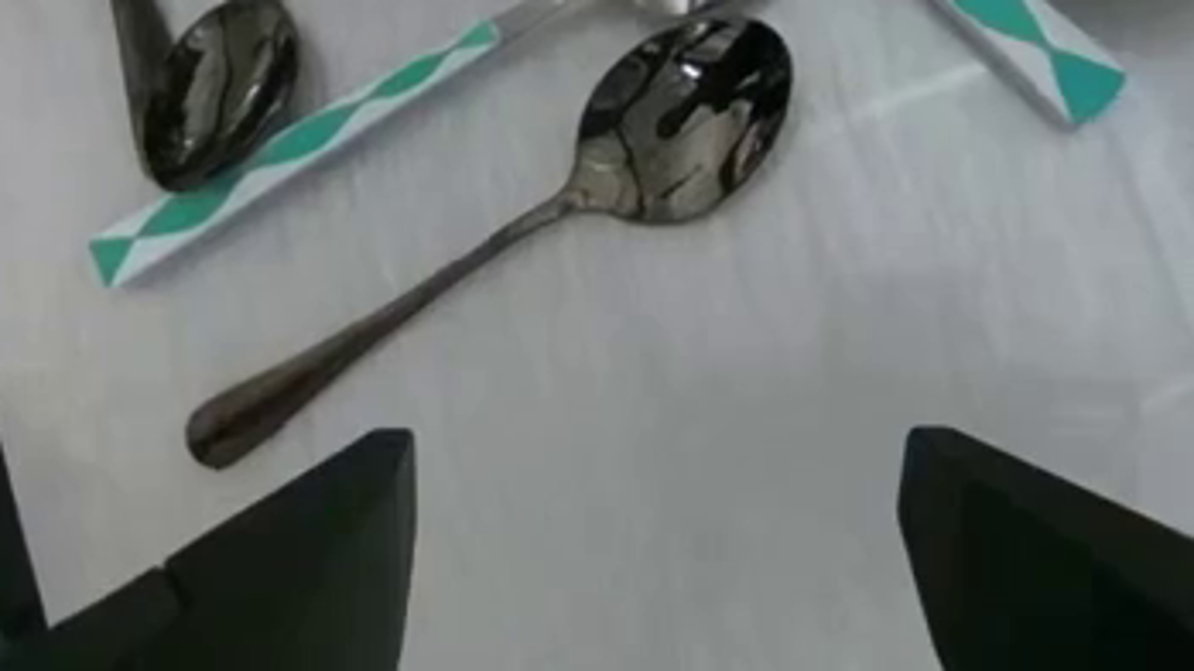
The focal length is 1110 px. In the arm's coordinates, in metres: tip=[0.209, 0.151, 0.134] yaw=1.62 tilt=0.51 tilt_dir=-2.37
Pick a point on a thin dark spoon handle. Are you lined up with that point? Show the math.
Thin dark spoon handle: pixel (237, 422)
Going straight down, the gripper lands at: (818, 377)
Error right in the image ≈ -0.140 m
Error up in the image ≈ -0.014 m
Image right, in the arm's axes = (cos(yaw), sin(yaw)) = (cos(1.62), sin(1.62)) = (-0.049, 0.999)
Image up, in the arm's axes = (-sin(yaw), cos(yaw)) = (-0.999, -0.049)
Move = error right × image right + error up × image up = -0.140 × (-0.049, 0.999) + (-0.014) × (-0.999, -0.049) = (0.021, -0.139) m
New position = tip + move = (0.209, 0.151) + (0.021, -0.139) = (0.230, 0.012) m
Distance to move = √(0.021² + (-0.139)²) = 0.141 m
Lined up (within 0.02 m)? 0.141 ≥ 0.02, so no
